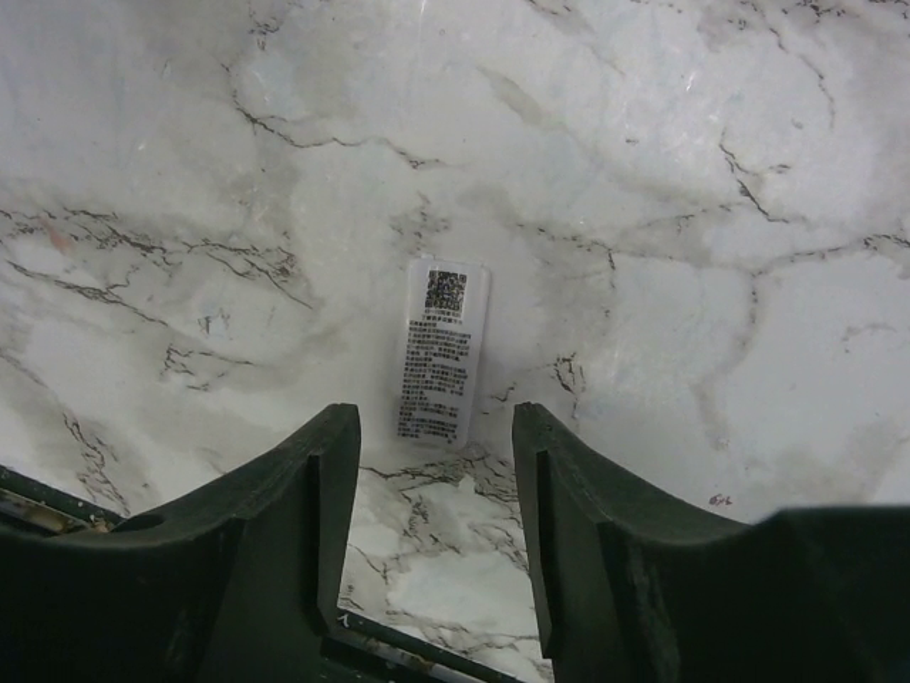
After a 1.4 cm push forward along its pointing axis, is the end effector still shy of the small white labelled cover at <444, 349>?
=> Yep
